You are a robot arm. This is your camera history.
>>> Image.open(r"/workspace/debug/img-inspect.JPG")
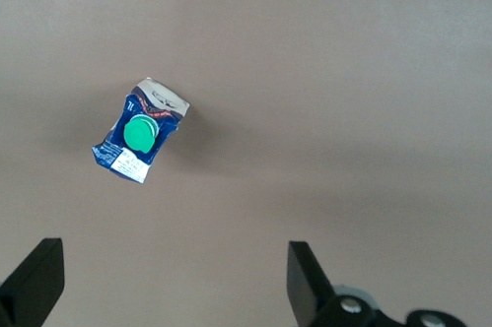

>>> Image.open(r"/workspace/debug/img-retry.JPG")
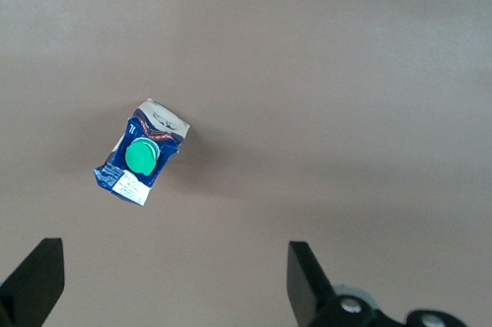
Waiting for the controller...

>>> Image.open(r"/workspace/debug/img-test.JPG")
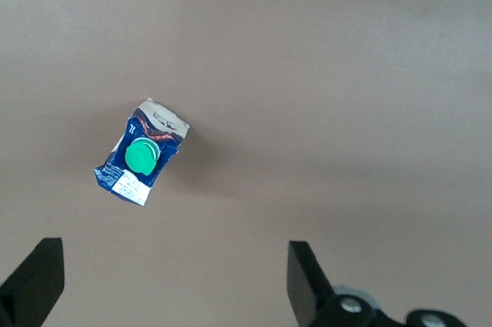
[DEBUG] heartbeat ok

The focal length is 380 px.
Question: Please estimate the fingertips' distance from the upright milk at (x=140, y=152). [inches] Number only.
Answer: 8.6

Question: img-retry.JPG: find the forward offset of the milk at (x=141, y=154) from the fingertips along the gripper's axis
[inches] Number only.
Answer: 8.4

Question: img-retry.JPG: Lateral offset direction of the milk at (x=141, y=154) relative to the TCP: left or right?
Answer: left

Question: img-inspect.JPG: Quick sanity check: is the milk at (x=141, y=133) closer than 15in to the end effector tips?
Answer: yes

